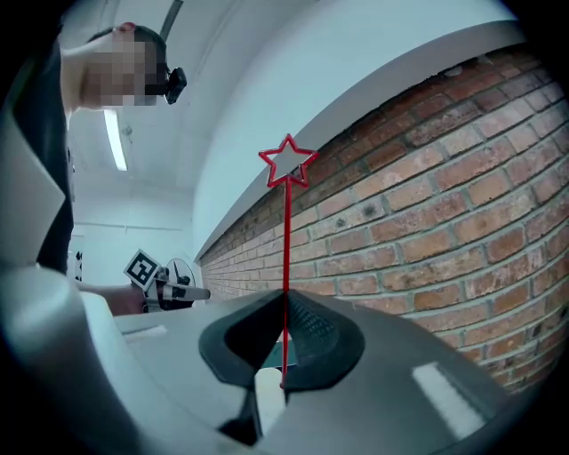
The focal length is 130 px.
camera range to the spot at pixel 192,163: 205.3 cm
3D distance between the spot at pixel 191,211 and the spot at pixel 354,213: 330.3 cm
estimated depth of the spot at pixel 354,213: 32.9 cm
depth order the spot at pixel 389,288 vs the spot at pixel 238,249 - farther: the spot at pixel 238,249
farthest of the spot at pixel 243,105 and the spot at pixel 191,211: the spot at pixel 191,211
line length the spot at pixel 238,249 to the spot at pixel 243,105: 98.1 cm
